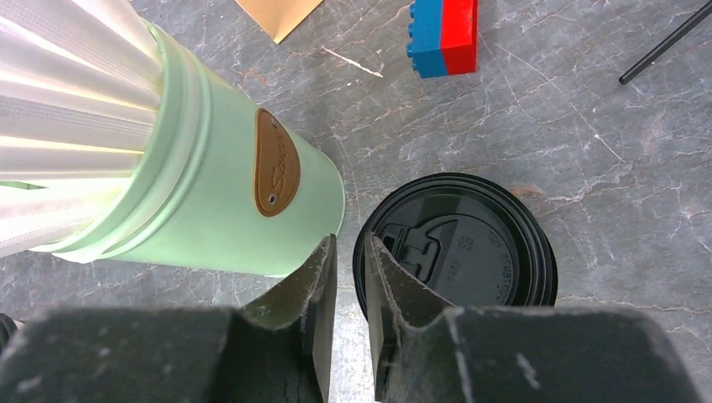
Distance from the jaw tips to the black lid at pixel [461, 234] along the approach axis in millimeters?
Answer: 13
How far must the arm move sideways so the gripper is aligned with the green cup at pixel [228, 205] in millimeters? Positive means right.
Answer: -55
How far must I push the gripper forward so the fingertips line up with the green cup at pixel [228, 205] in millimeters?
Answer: 21
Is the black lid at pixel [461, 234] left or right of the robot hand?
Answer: right
